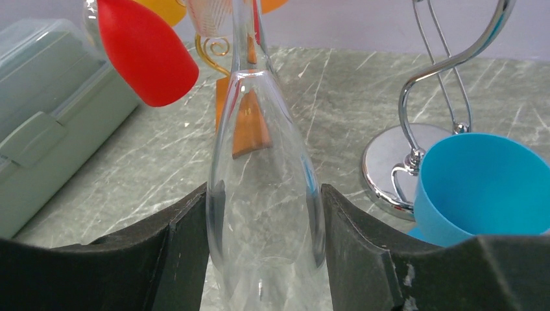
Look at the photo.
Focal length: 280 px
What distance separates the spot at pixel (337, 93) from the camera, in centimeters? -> 51.4 cm
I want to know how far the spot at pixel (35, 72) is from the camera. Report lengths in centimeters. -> 47.7 cm
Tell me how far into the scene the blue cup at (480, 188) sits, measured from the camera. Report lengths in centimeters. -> 23.4 cm
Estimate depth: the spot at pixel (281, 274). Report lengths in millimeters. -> 129 mm
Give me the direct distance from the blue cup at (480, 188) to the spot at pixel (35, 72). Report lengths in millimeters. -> 658 mm
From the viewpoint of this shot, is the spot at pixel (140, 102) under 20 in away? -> No
